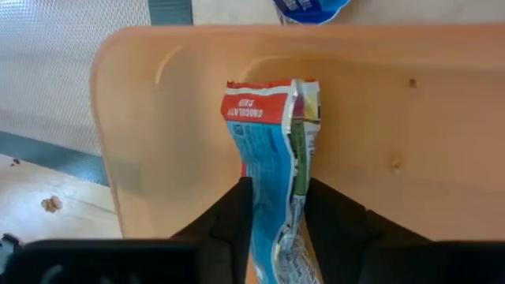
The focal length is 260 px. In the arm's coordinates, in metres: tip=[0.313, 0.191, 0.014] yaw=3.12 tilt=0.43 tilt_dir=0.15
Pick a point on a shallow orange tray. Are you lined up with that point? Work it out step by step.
Shallow orange tray: at (442, 142)
Where the gripper would land: (278, 186)
Gap right in the picture ≈ 0.056 m
Gap up in the picture ≈ 0.024 m
Picture right, in the arm's axes = (cos(yaw), sin(yaw)) = (cos(3.12), sin(3.12)) = (-1.000, 0.022)
Picture up, in the arm's axes = (-sin(yaw), cos(yaw)) = (-0.022, -1.000)
Move = gap right × picture right + gap up × picture up = 0.056 × (-1.000, 0.022) + 0.024 × (-0.022, -1.000) = (-0.057, -0.023) m
Target = tip + move = (0.313, 0.191) + (-0.057, -0.023) = (0.256, 0.168) m
Distance to move = √((-0.057)² + (-0.023)²) = 0.061 m
Lined up (within 0.02 m)? 0.061 ≥ 0.02, so no
